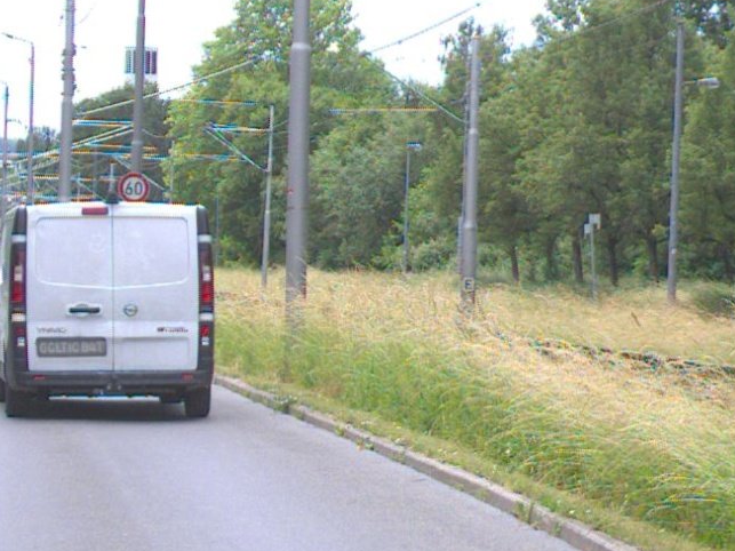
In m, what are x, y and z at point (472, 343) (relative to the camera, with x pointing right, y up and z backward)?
(0.83, -0.54, -30.86)

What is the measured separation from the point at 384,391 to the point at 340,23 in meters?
8.10

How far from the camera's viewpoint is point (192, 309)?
34.3 m

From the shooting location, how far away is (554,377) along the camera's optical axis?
25.1m

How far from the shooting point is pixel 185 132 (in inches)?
2904

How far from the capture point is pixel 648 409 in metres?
20.5

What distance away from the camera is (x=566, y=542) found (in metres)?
20.3

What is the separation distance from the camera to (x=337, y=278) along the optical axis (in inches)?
1500

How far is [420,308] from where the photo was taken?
3301cm

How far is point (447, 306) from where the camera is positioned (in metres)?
31.3

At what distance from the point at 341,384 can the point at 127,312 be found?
4.16 m

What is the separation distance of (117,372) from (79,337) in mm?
469

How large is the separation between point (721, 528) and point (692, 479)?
78cm

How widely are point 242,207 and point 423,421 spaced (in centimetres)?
436

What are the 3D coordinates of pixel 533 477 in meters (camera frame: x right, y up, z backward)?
(1.03, -1.24, -24.26)

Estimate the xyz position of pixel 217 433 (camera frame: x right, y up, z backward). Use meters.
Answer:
(-1.20, -1.26, -31.39)

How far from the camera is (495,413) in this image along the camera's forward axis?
29.2 meters
